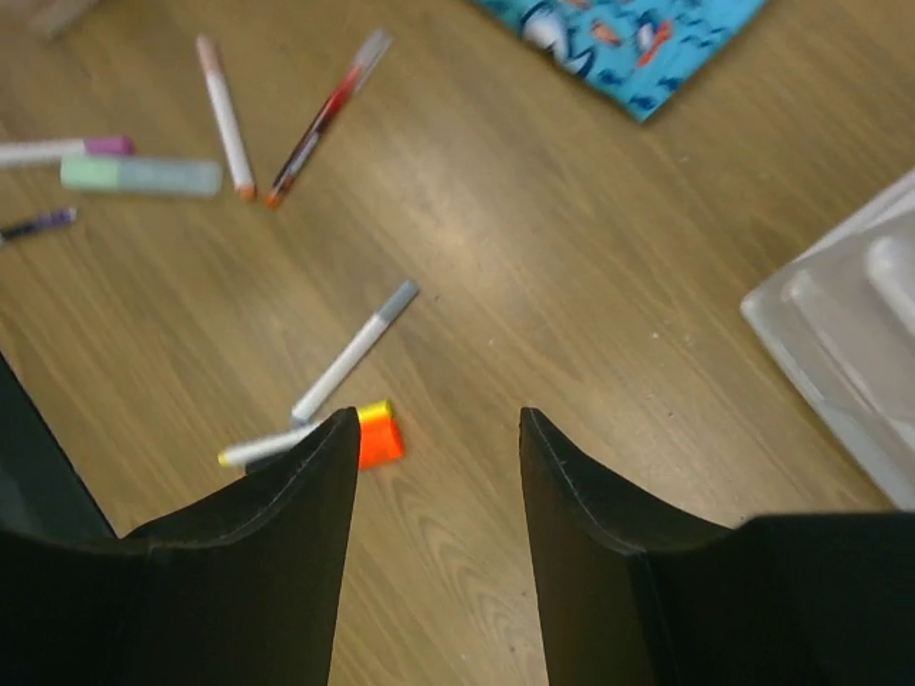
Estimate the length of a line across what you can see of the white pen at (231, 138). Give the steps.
True size ≈ 12.7 cm
Edge pixels: (202, 35), (249, 201)
Size in the image = √((249 - 202)² + (201 - 35)²) = 173 px
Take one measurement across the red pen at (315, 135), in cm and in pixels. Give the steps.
True size ≈ 14.6 cm
Edge pixels: (269, 206), (385, 31)
Size in the image = √((385 - 269)² + (206 - 31)²) = 210 px
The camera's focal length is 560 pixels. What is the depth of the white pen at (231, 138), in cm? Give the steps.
Distance from the camera = focal length · true size / size in the image = 560 · 12.7 / 173 = 41.1 cm
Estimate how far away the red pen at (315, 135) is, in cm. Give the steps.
Distance from the camera = focal length · true size / size in the image = 560 · 14.6 / 210 = 38.9 cm
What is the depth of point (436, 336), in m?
0.370
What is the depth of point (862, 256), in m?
0.217
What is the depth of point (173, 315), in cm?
39.8
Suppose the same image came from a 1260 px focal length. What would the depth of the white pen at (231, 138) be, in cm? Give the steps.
Distance from the camera = focal length · true size / size in the image = 1260 · 12.7 / 173 = 92.5 cm
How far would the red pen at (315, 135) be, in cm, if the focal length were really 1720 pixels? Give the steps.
Distance from the camera = focal length · true size / size in the image = 1720 · 14.6 / 210 = 119.6 cm
